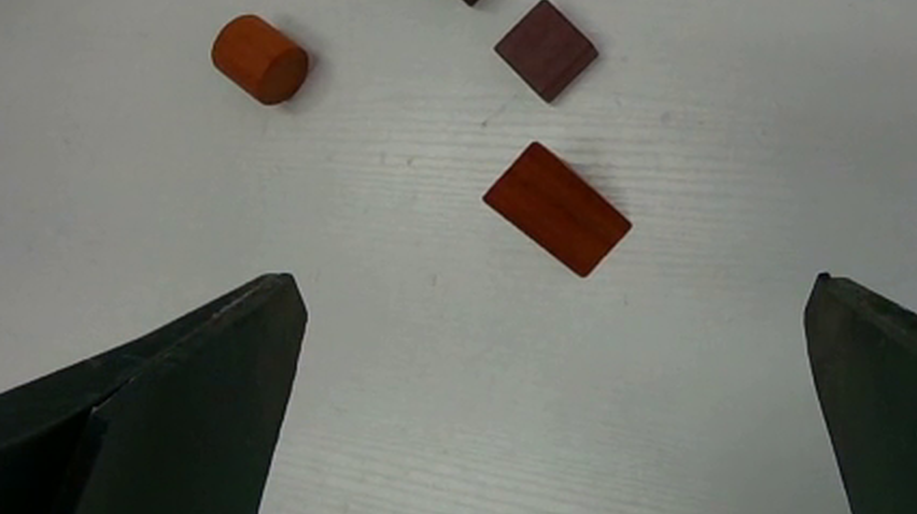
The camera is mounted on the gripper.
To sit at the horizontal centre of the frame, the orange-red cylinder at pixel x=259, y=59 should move right.
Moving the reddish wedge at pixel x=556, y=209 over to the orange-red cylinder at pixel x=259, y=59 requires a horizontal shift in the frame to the left.
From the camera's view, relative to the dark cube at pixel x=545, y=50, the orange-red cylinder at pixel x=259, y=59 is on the left.
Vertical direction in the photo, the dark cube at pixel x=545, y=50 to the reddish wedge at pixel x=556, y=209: down.
